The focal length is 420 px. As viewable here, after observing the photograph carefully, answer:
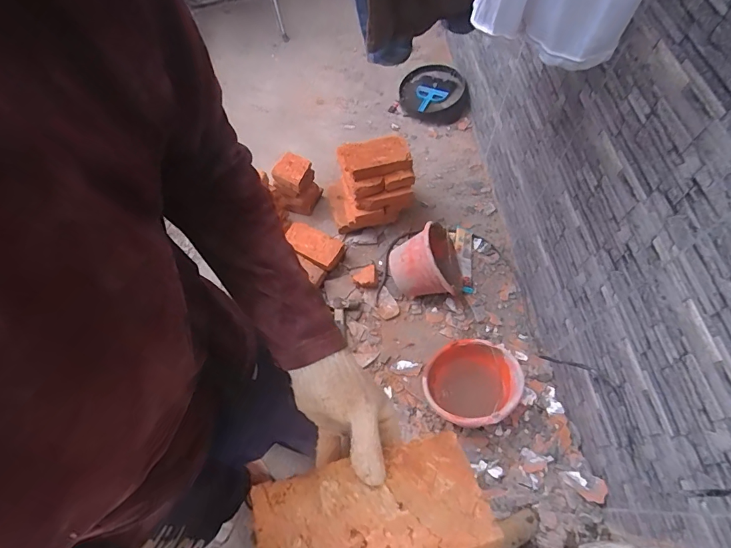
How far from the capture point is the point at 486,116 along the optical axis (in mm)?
1588

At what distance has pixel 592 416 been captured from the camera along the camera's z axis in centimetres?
105.4

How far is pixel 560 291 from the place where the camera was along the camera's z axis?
3.764 feet

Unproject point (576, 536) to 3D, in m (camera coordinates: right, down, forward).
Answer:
(0.514, 0.640, 1.026)

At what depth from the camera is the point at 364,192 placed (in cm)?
132.9

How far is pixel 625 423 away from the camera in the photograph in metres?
0.915

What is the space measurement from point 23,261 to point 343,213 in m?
1.376

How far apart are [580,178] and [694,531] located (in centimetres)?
73.9

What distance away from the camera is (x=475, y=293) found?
139.1 cm

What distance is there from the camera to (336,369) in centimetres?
39.3

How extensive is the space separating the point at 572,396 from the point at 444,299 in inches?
17.92

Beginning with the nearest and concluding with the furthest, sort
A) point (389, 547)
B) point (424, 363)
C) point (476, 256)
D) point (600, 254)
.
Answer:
point (389, 547)
point (600, 254)
point (424, 363)
point (476, 256)

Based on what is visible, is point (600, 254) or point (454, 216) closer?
point (600, 254)

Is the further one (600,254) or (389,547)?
(600,254)

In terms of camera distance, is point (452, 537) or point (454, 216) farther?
point (454, 216)

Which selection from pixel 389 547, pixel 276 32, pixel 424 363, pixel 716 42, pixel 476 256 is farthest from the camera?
pixel 276 32

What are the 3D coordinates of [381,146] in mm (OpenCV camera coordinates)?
(50, -392, 1305)

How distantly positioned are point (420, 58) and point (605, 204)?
55.77 inches

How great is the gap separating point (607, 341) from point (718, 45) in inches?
23.56

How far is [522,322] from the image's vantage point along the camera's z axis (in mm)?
1324

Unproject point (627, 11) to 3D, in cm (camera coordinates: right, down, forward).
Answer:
(42.0, -42.1, 68.0)

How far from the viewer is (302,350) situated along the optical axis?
1.288 feet

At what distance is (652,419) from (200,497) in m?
0.856
